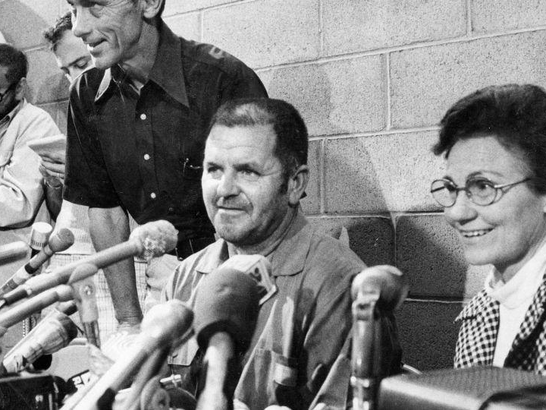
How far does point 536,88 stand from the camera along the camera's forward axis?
1837 millimetres

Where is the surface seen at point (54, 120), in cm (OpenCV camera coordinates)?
(-104, -40, 394)

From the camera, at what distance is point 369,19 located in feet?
9.34

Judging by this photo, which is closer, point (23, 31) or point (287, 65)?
point (287, 65)

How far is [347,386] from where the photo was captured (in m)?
1.60

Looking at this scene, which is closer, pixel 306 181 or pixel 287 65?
pixel 306 181

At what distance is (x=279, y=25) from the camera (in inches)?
121

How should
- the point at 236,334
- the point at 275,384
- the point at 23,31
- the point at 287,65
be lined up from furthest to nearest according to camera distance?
1. the point at 23,31
2. the point at 287,65
3. the point at 275,384
4. the point at 236,334

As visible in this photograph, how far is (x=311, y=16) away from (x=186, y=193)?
85 cm

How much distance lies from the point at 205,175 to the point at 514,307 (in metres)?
0.76

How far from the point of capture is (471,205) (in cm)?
178

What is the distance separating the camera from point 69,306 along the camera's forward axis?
160 centimetres

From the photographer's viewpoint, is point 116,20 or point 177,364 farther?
point 116,20

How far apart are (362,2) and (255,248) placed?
4.07 ft

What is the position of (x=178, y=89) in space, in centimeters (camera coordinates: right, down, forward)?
(-30, -36, 260)

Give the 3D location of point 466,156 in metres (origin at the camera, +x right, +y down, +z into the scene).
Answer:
(0.42, -0.11, 1.81)

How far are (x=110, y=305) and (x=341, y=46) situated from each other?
121cm

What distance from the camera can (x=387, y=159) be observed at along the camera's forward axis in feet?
9.16

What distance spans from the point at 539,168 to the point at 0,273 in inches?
99.0

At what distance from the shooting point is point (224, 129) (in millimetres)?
1982

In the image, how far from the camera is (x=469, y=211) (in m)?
1.78

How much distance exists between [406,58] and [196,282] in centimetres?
115

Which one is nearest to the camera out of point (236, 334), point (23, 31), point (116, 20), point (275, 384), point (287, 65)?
point (236, 334)
